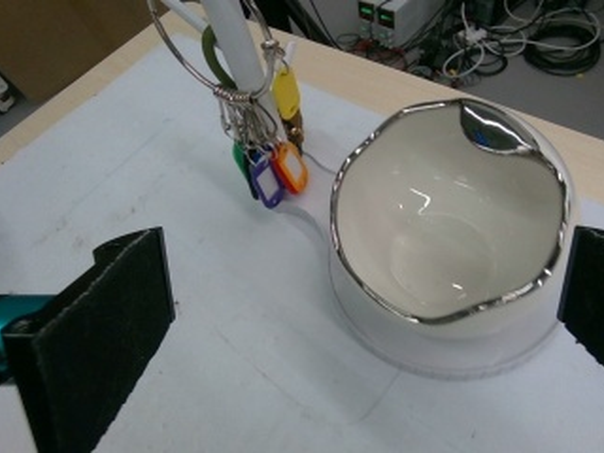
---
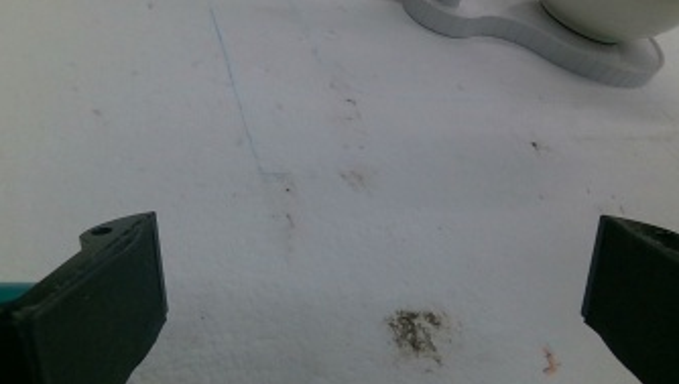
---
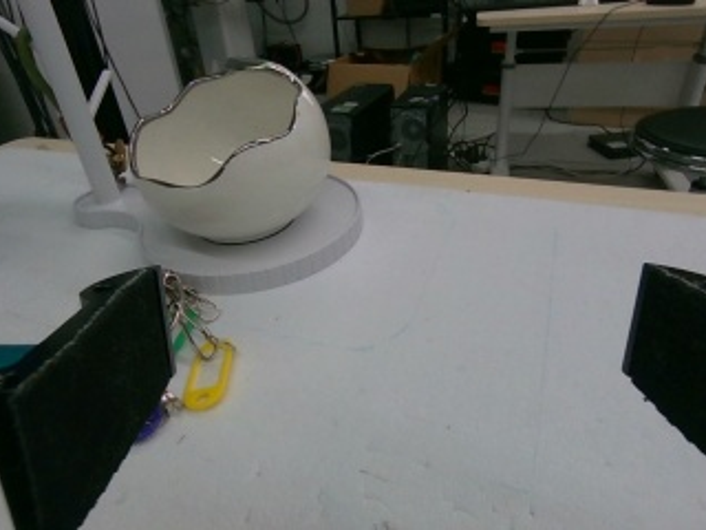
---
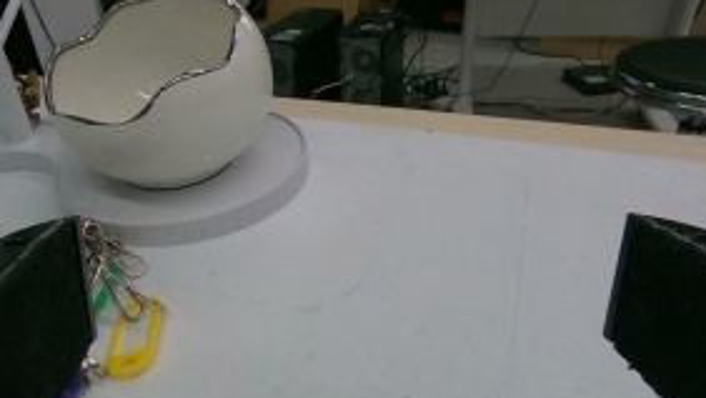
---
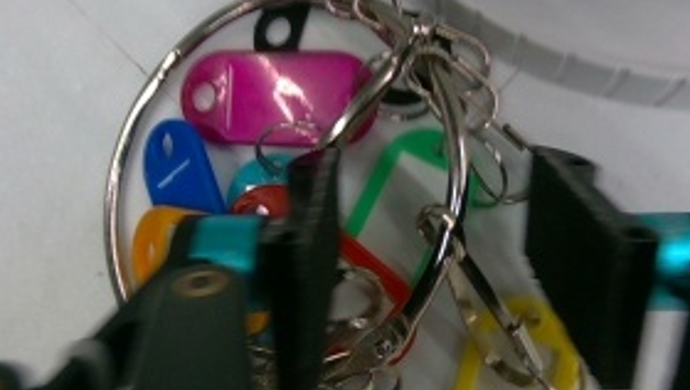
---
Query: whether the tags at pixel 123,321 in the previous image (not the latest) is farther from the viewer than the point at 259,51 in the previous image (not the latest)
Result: No.
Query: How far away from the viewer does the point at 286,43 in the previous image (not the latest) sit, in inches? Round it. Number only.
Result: 62
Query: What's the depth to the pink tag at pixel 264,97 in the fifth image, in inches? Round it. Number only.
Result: 5
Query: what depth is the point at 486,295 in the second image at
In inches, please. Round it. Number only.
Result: 7
